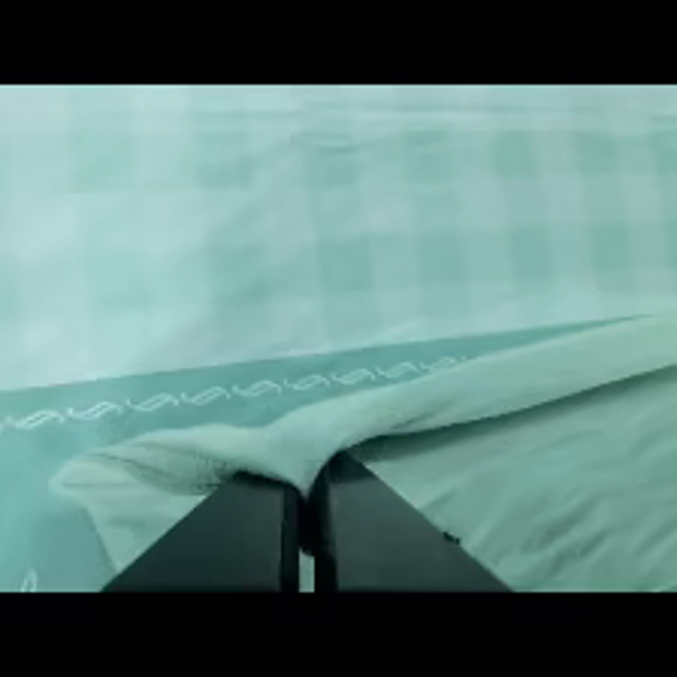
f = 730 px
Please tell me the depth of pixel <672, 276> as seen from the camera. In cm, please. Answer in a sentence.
The camera is separated from pixel <672, 276> by 60.2 cm.
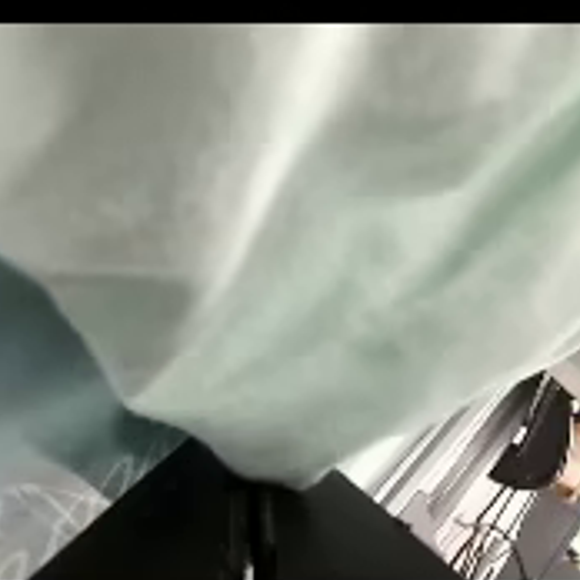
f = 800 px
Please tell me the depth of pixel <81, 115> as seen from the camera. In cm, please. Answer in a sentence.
The camera is separated from pixel <81, 115> by 10.4 cm.
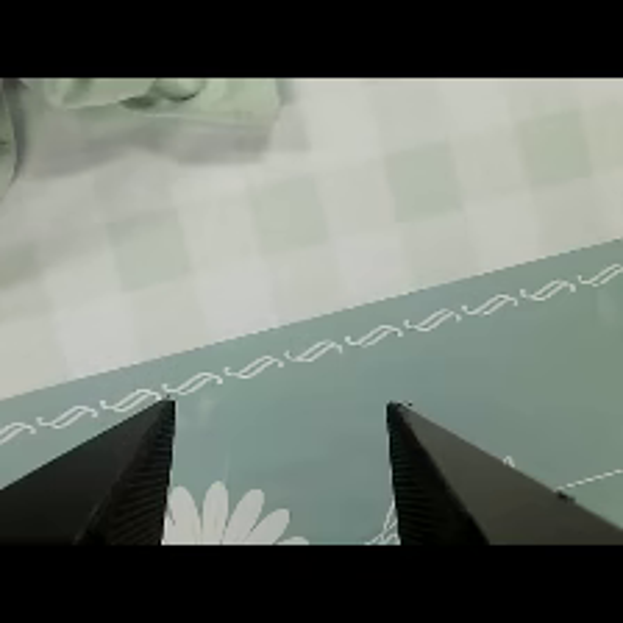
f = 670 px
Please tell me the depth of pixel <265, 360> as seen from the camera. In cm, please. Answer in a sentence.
The camera is separated from pixel <265, 360> by 37.0 cm.
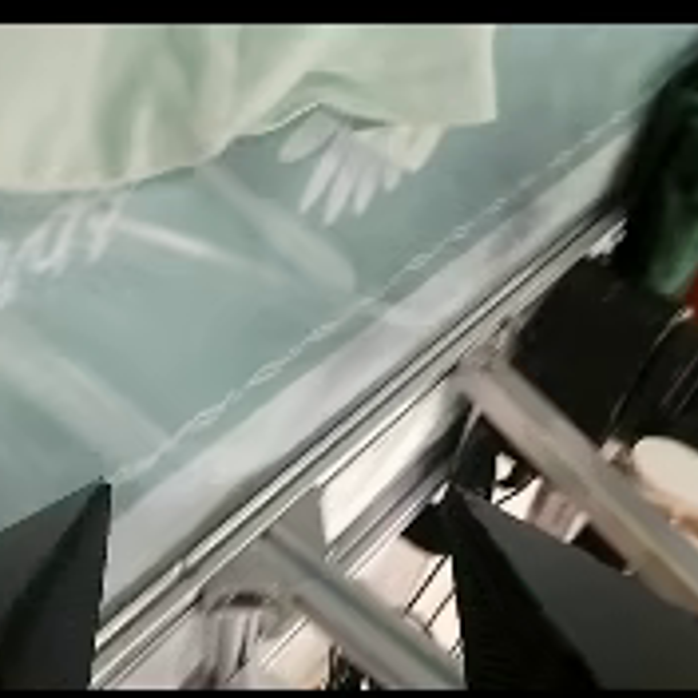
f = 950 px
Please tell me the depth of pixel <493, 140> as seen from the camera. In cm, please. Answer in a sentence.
The camera is separated from pixel <493, 140> by 44.1 cm.
